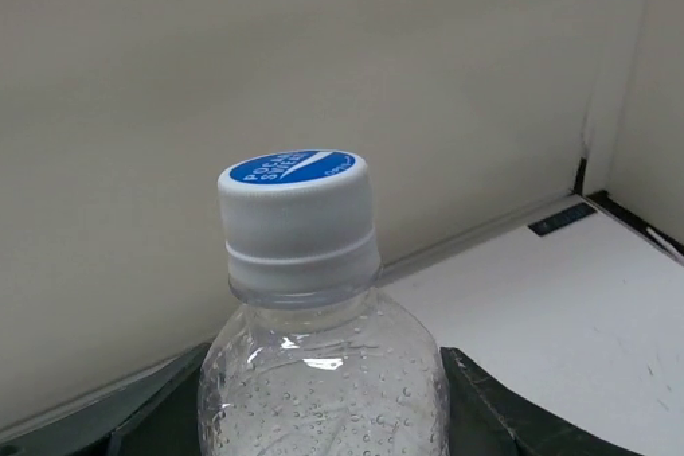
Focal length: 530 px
Give me the depth of the bottle.
Options: 11.7 centimetres | 5.5 centimetres
-> 11.7 centimetres
Fingertips: closer than 9.6 centimetres to the white cap?
Options: No | Yes
-> Yes
